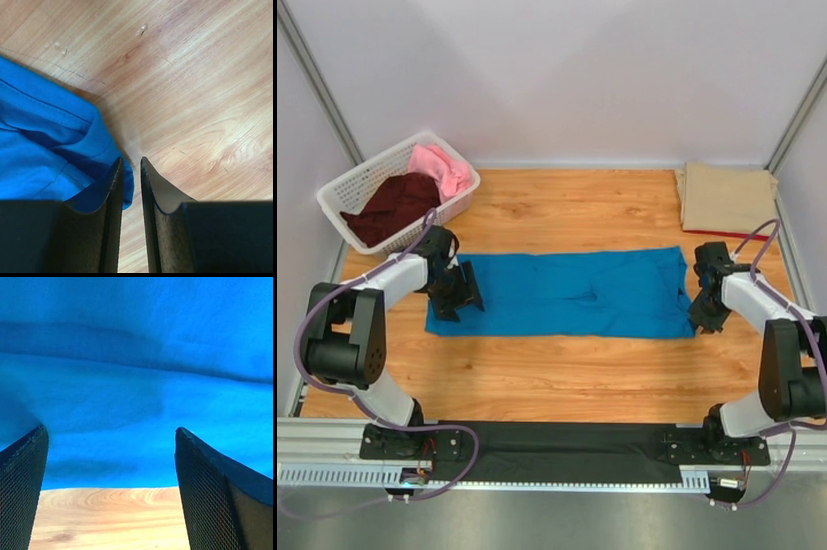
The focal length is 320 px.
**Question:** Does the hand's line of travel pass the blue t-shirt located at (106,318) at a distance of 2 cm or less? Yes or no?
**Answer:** no

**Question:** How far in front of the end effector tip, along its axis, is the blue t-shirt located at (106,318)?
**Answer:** ~1.7 cm

